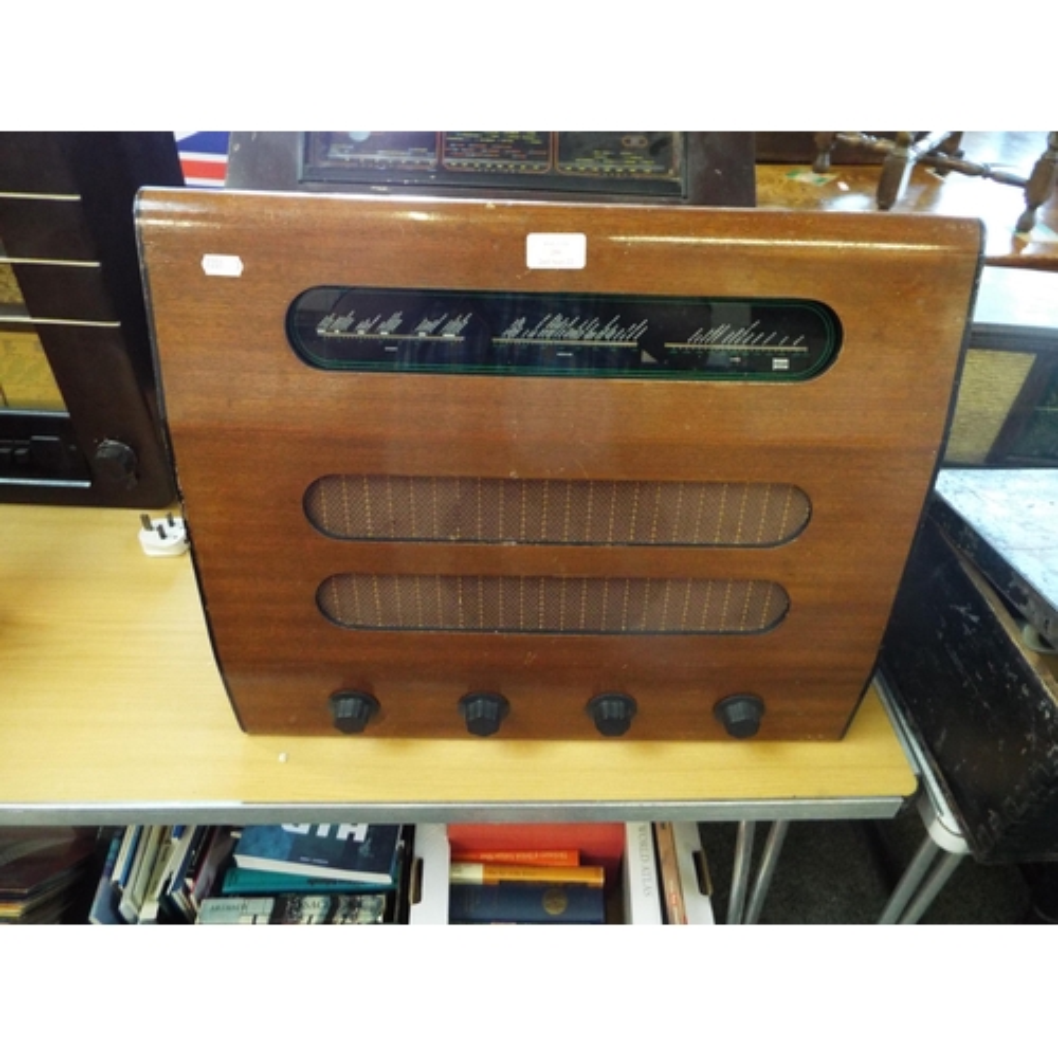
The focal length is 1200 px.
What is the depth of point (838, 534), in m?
0.971
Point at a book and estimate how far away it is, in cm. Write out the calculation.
Position in the image: (295, 908)
Opposite edges: (199, 910), (386, 906)
Size in pixels = sqrt((386 - 199)**2 + (910 - 906)**2) = 187 px
True size ~ 20.0 cm
Distance = focal length * true size / size in pixels = 1200 * 20.0 / 187 = 128.3 cm
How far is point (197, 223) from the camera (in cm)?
85.6
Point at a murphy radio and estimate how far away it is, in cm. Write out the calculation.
Position in the image: (551, 458)
Opposite edges: (176, 451), (932, 464)
Size in pixels = sqrt((932 - 176)**2 + (464 - 451)**2) = 756 px
True size ~ 58.2 cm
Distance = focal length * true size / size in pixels = 1200 * 58.2 / 756 = 92.4 cm
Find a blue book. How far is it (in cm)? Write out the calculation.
Position in the image: (288, 883)
Opposite edges: (221, 883), (392, 887)
Size in pixels = sqrt((392 - 221)**2 + (887 - 883)**2) = 171 px
True size ~ 18.5 cm
Distance = focal length * true size / size in pixels = 1200 * 18.5 / 171 = 129.8 cm
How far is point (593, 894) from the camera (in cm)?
132.7
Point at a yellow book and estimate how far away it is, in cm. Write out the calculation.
Position in the image: (523, 874)
Opposite edges: (449, 872), (604, 877)
Size in pixels = sqrt((604 - 449)**2 + (877 - 872)**2) = 155 px
True size ~ 17.0 cm
Distance = focal length * true size / size in pixels = 1200 * 17.0 / 155 = 131.6 cm
